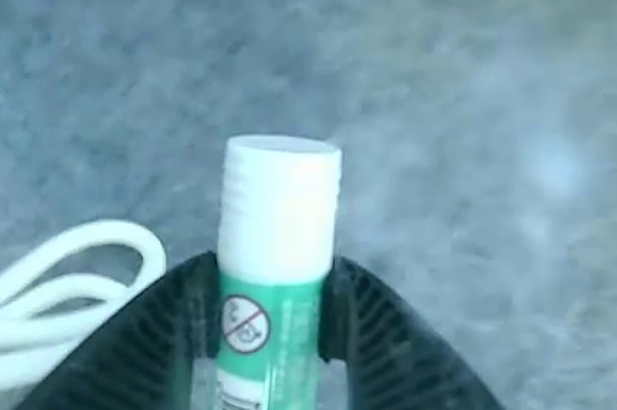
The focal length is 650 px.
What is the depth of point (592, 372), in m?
0.178
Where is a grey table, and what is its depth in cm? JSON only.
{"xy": [520, 16], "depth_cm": 17.4}
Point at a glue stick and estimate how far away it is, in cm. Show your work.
Position in the image: (278, 214)
Edge pixels: (222, 314), (317, 322)
Apparent size = √((317 - 222)² + (322 - 314)²) = 95 px
Real size ≈ 1.8 cm
Distance from the camera = focal length × real size / apparent size = 650 × 1.8 / 95 = 12.3 cm
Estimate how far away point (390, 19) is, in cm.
17.7
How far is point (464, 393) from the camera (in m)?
0.092
